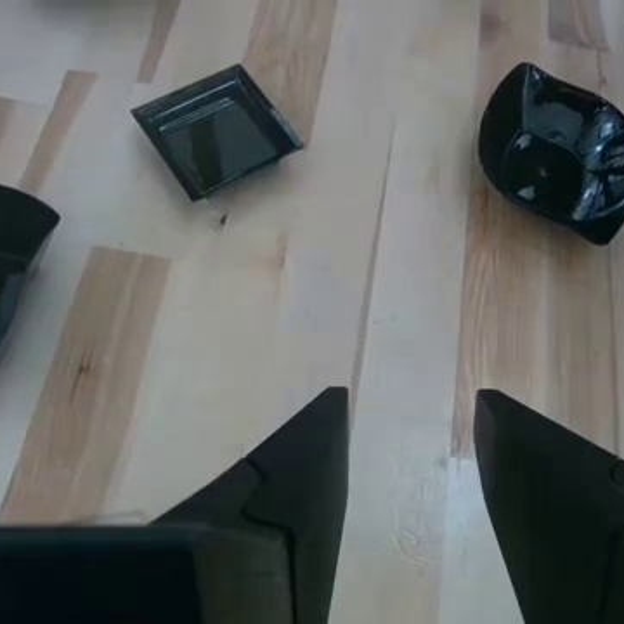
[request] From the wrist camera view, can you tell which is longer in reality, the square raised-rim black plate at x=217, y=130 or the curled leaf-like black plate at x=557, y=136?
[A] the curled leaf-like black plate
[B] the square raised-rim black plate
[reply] A
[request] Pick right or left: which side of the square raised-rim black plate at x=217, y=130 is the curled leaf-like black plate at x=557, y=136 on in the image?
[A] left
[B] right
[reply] B
